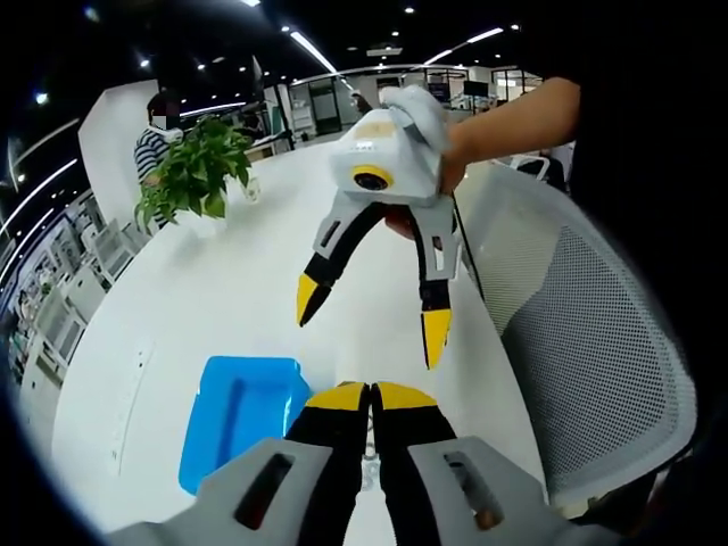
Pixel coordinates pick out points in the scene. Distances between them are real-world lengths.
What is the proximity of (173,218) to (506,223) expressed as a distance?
2.641ft

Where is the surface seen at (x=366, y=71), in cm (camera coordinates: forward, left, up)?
(437.0, 6.6, 502.2)

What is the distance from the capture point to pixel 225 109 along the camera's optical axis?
365.4cm

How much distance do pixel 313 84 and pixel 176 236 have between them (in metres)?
6.05

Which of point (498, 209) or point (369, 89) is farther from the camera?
point (369, 89)

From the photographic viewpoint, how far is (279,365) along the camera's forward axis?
8.60 inches

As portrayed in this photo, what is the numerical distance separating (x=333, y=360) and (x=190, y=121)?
18.419ft

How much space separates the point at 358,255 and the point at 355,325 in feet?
0.50

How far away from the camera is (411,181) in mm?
144

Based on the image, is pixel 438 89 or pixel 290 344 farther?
pixel 438 89

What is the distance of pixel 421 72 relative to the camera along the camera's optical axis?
425.0 centimetres

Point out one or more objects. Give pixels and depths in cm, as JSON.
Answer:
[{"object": "container", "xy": [238, 415], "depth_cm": 21.6}]

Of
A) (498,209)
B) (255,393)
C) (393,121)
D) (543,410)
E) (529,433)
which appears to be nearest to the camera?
(393,121)

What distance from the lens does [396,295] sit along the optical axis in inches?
13.34

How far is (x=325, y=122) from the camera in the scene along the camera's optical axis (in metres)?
5.28

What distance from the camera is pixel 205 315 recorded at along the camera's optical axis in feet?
1.17

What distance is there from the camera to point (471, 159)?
20.8 cm

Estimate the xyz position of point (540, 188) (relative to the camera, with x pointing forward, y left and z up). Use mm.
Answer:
(249, -231, 116)
